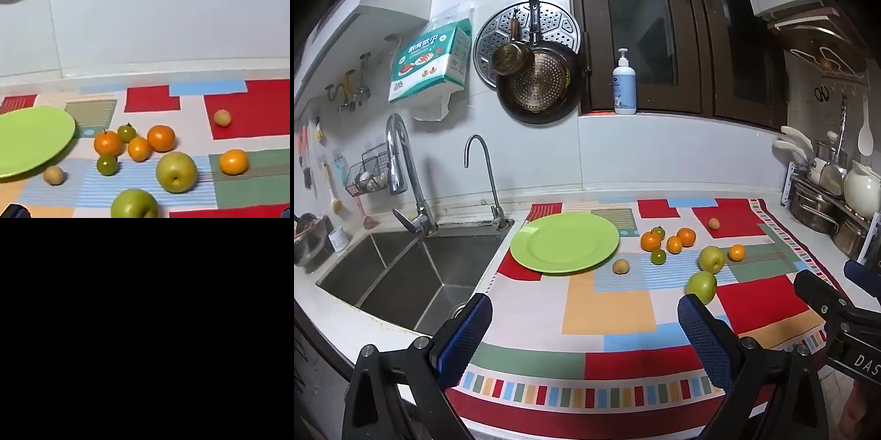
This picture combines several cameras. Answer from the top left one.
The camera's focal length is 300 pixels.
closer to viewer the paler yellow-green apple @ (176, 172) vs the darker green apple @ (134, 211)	darker green apple
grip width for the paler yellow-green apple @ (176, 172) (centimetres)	5.0
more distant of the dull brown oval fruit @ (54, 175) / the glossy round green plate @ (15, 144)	glossy round green plate
